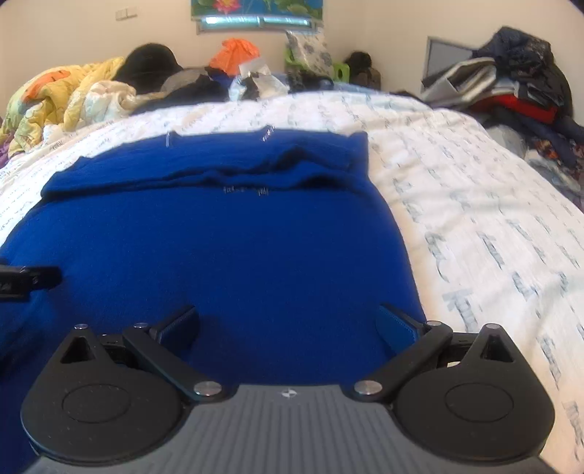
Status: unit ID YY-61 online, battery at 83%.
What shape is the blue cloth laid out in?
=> The blue cloth is laid out in a roughly rectangular shape.
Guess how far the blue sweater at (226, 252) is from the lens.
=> 18.9cm.
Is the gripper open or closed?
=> The gripper is open.
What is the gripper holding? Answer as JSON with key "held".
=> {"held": null}
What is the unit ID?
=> The unit ID is YY-61.
